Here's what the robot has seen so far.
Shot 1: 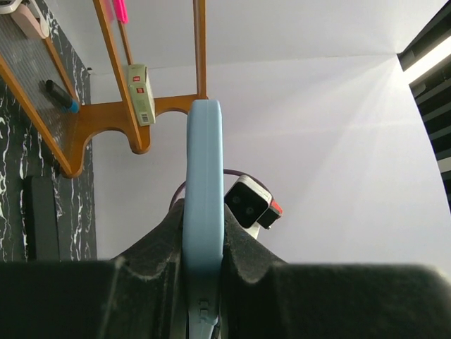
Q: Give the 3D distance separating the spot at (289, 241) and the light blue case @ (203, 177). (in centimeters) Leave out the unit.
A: 77.4
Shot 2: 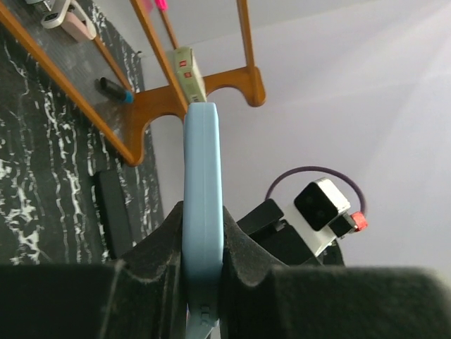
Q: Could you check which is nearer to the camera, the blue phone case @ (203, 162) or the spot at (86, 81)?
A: blue phone case @ (203, 162)
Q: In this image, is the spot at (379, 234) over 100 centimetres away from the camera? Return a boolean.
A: false
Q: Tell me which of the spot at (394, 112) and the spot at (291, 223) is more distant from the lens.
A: spot at (394, 112)
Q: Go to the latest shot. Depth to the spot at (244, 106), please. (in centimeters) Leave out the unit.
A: 86.3
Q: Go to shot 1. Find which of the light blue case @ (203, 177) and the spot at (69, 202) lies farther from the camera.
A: spot at (69, 202)
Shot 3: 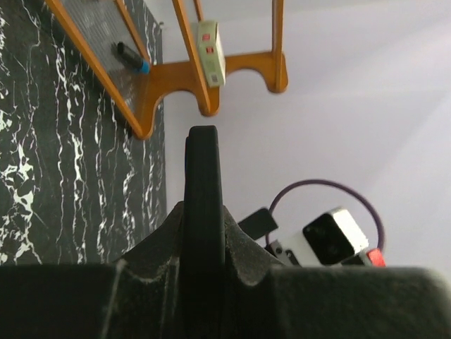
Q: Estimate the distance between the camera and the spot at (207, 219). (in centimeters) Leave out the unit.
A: 9.3
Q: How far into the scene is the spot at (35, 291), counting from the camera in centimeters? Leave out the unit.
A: 3.1
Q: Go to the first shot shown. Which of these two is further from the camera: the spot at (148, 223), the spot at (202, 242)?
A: spot at (148, 223)
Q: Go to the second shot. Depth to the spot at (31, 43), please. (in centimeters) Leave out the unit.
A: 35.4
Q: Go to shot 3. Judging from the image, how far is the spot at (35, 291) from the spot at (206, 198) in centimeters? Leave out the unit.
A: 6.9
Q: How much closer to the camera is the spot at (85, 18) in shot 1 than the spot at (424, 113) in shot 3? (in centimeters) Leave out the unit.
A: 10.9
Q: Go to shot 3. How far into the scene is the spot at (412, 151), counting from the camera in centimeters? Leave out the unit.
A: 78.0
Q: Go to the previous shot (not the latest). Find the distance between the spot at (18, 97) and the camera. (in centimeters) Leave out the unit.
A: 34.7
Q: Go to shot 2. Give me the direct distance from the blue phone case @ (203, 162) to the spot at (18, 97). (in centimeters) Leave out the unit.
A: 34.9
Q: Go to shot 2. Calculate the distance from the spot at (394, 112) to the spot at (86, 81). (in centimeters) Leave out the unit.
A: 74.3
